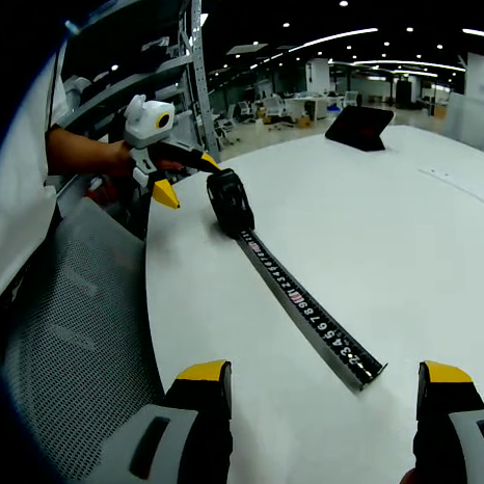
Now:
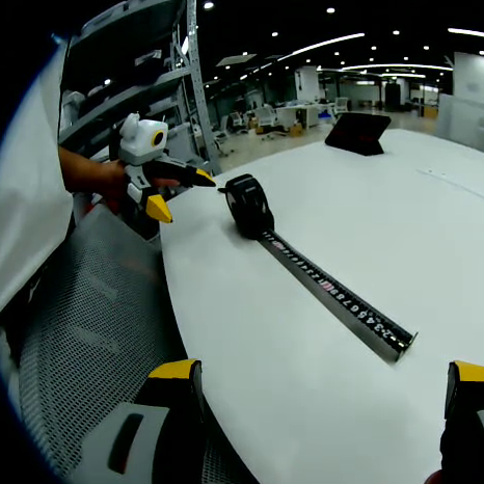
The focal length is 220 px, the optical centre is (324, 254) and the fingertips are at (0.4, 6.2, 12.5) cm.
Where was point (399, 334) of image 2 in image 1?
[367, 361]
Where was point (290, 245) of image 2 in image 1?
[266, 247]
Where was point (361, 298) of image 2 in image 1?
[331, 316]
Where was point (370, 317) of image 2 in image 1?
[338, 338]
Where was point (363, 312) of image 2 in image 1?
[330, 331]
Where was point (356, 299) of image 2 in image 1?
[326, 316]
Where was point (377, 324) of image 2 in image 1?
[344, 347]
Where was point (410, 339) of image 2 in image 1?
[379, 369]
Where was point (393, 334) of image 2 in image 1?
[360, 361]
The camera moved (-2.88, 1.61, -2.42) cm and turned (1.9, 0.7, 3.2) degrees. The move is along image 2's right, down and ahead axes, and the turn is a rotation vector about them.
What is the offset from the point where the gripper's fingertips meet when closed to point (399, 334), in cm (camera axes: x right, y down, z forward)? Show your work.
In image 1: (367, 361)
Lens distortion: too large to triangulate
Depth ≈ 17.5 cm
Right of the camera ≈ 6.5 cm
Down from the camera ≈ 6.9 cm
Offset = (right, down, depth) − fingertips = (6.5, 6.9, 17.5) − (0.4, 6.2, 12.5) = (6.1, 0.7, 5.0) cm
Would the fingertips close on that exact spot? no
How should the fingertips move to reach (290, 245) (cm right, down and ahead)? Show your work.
In image 1: (266, 247)
Lens distortion: small
Without the rotation = (266, 247) rotated by (-1.9, -0.7, -3.2) degrees = (263, 258)
Shift in x = 263 − 290 = -27 px
Pixels from centre = 263 − 324 = -61 px
Depth = (focal length × move right − pixels from centre × move ahead) ÷ shift = (220 × (-2.88) − (-61) × (-2.42)) ÷ (-27) = (-633.6 − 147.62) ÷ (-27) = -781.22 ÷ (-27) = 28.9 cm
Right of the camera = (x − centre x) × depth ÷ focal length = (290 − 324) × 28.9 ÷ 220 = -4.5 cm
Down from the camera = (y − centre y) × depth ÷ focal length = (245 − 254) × 28.9 ÷ 220 = -1.2 cm
Offset = (right, down, depth) − fingertips = (-4.5, -1.2, 28.9) − (0.4, 6.2, 12.5) = (-4.9, -7.4, 16.4) cm
Would the fingertips close on that exact spot? no
